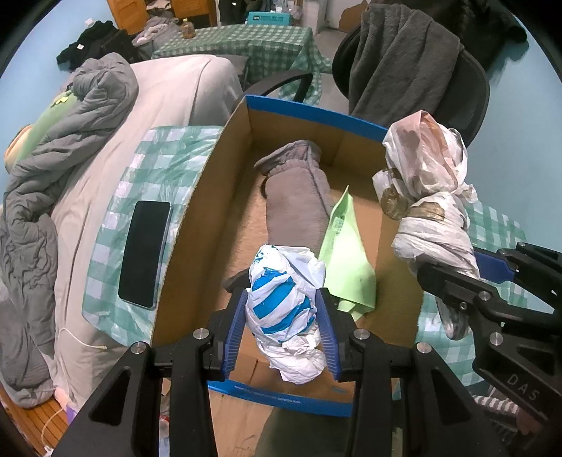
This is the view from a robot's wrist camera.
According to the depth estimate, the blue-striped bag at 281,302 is 101 mm from the camera.
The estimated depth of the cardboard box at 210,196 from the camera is 226 mm.
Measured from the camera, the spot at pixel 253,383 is 177 mm away.
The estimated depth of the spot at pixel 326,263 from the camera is 246 mm.
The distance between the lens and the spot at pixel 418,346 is 64 mm.
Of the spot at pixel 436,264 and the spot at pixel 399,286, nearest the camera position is the spot at pixel 436,264.
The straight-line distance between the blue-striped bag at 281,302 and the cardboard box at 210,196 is 165 mm.
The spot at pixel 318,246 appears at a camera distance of 246 mm.
